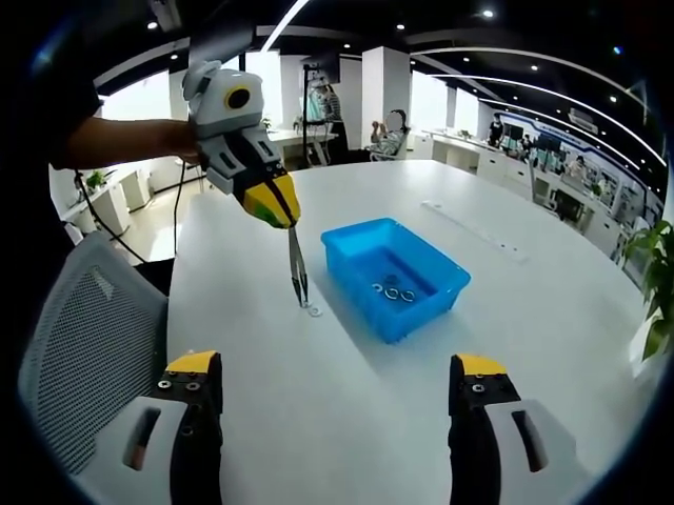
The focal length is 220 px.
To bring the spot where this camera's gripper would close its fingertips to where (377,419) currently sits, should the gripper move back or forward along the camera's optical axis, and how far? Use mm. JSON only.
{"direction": "forward", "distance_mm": 27}

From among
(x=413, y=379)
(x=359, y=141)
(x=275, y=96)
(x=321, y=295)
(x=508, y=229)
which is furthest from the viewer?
(x=359, y=141)

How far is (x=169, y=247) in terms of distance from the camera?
1647mm

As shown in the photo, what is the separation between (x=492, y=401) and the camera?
0.057m

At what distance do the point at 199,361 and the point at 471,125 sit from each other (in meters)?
6.609

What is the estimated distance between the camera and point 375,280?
0.974 feet

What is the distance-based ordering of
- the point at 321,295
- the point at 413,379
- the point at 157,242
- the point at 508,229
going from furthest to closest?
the point at 157,242, the point at 508,229, the point at 321,295, the point at 413,379

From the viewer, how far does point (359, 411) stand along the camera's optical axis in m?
0.159

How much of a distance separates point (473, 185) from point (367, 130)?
12.685 feet

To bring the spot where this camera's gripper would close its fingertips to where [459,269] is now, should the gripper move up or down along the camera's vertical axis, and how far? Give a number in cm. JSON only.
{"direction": "up", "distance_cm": 4.7}

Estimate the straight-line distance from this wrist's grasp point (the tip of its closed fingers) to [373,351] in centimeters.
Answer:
9.8

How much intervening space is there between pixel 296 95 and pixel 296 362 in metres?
4.332

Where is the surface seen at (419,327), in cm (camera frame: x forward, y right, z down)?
(23.3, 9.2, 8.0)

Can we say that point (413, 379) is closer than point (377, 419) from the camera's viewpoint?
No

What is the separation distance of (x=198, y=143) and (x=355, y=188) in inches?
19.05

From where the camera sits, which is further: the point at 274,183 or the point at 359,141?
the point at 359,141

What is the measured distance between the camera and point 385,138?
201.9cm

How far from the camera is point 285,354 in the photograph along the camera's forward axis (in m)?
0.208

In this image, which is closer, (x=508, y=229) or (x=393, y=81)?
(x=508, y=229)

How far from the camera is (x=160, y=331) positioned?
0.718ft

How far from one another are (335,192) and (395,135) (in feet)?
6.099

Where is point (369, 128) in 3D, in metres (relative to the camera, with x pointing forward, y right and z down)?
(3.815, 0.601, -2.514)

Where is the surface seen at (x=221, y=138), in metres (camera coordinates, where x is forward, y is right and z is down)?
(0.177, -0.117, -0.119)

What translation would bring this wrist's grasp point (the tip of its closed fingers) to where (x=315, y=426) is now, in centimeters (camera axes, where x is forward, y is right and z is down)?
(2.1, -2.3, 8.1)

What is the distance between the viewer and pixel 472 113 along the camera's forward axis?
4.201 metres

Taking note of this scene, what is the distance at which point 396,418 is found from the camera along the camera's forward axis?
15.1cm

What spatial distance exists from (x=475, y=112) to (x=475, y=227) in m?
6.406
